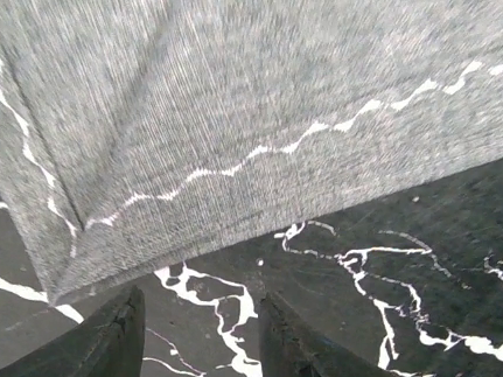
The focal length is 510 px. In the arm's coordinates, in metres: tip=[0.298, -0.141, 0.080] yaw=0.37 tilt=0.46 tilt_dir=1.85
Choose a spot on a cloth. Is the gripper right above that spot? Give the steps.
Cloth: at (200, 96)
Going straight down, the gripper lands at: (195, 225)
Offset right in the image: about 0.003 m
Offset up in the image: about 0.049 m
Image right, in the arm's axes = (cos(yaw), sin(yaw)) = (cos(0.37), sin(0.37)) = (0.932, 0.362)
Image up, in the arm's axes = (-sin(yaw), cos(yaw)) = (-0.362, 0.932)
Move = offset right * image right + offset up * image up = 0.003 * (0.932, 0.362) + 0.049 * (-0.362, 0.932) = (-0.015, 0.047) m
Goal = tip + move = (0.298, -0.141) + (-0.015, 0.047) = (0.283, -0.094) m
Length of the move = sqrt((-0.015)^2 + 0.047^2) = 0.049 m
Lined up (within 0.02 m)? 0.049 >= 0.02, so no
